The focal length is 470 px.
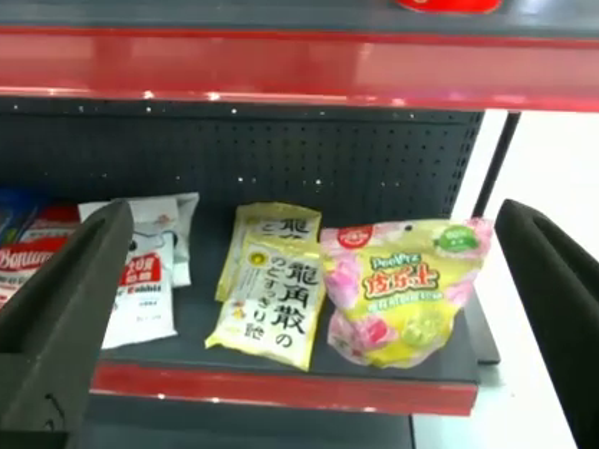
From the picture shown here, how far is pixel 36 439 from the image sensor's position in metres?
0.061

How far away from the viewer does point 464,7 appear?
279 mm

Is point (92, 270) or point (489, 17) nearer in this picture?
point (92, 270)

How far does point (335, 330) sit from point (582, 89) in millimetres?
384

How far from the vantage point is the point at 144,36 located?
270 mm

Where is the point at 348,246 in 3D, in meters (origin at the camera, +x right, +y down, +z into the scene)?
(0.051, 0.023, 0.486)

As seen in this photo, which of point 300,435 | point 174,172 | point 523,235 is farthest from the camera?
point 300,435

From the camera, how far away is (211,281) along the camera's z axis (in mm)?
673

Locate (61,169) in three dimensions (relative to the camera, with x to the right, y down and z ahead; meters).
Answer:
(-0.380, -0.086, 0.739)

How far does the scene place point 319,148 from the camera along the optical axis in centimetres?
70.6

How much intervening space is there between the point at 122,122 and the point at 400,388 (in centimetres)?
52.5

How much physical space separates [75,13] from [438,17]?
0.215 meters

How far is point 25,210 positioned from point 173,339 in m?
0.356

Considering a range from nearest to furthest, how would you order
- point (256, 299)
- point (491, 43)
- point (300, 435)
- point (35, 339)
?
point (35, 339) < point (491, 43) < point (256, 299) < point (300, 435)

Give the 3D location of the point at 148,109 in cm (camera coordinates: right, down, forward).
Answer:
(-21.2, -16.1, 66.1)

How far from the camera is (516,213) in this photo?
0.120 metres

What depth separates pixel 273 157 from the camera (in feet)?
2.342

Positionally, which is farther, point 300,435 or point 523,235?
point 300,435

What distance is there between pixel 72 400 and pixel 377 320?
1.548 feet

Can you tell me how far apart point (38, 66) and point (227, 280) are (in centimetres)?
42.7

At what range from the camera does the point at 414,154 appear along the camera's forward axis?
711 millimetres

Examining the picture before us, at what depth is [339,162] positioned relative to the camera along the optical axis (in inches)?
28.47
